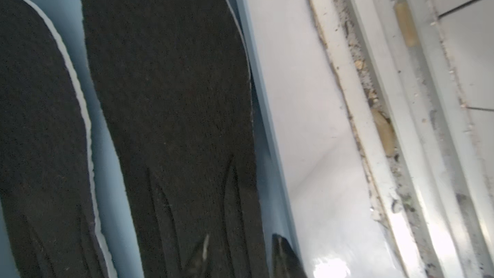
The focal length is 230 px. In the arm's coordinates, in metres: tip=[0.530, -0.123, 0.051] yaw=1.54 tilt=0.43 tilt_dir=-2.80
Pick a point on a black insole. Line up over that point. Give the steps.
Black insole: at (167, 57)
Spot straight below the gripper: (248, 233)
Error right in the picture ≈ -0.038 m
Error up in the picture ≈ 0.076 m
Picture right, in the arm's axes = (cos(yaw), sin(yaw)) = (cos(1.54), sin(1.54)) = (0.031, 1.000)
Picture up, in the arm's axes = (-sin(yaw), cos(yaw)) = (-1.000, 0.031)
Move = error right × picture right + error up × picture up = -0.038 × (0.031, 1.000) + 0.076 × (-1.000, 0.031) = (-0.077, -0.036) m
Target = tip + move = (0.530, -0.123) + (-0.077, -0.036) = (0.453, -0.159) m
Length of the move = √((-0.077)² + (-0.036)²) = 0.085 m
Lined up already (within 0.02 m)? 0.085 ≥ 0.02, so no
